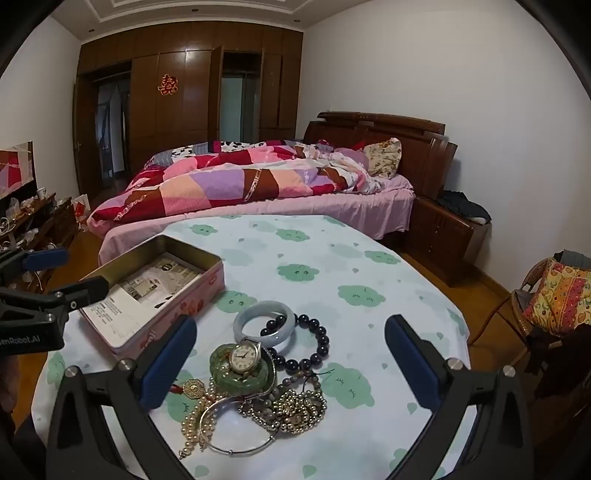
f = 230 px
distance camera the patchwork quilt @ (240,185)
Options: 63 in | 40 in
40 in
distance camera the open pink tin @ (159,295)
Options: 11 in | 18 in | 30 in
11 in
distance camera the gold pendant @ (193,388)
Options: 13 in | 7 in
7 in
distance camera the nightstand @ (451,236)
Options: 101 in | 47 in | 220 in
47 in
distance camera the watch @ (242,356)
Options: 8 in | 2 in | 14 in | 4 in
8 in
distance camera the spot at (340,184)
Options: 29 in | 50 in | 17 in
50 in
Need depth of the spot at (258,393) from the camera.
Options: 14 in | 7 in
7 in
Checking: how far is the spot at (174,395) from my camera right now?
Options: 13 in | 7 in
7 in
